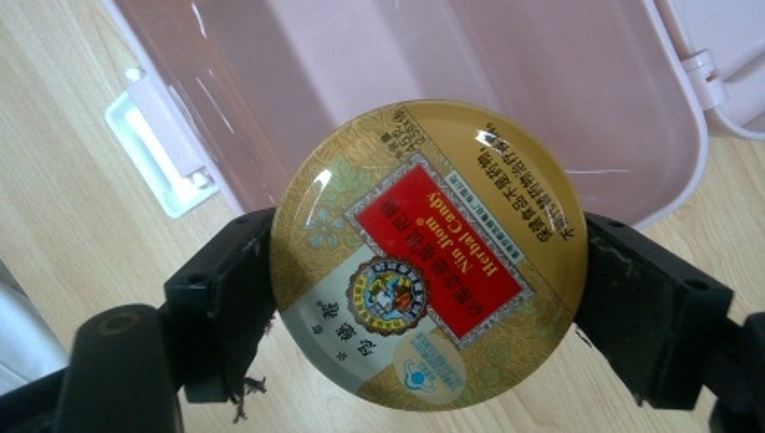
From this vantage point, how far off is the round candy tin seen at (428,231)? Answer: It's roughly 8.1cm from the lens.
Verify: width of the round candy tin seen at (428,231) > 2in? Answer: yes
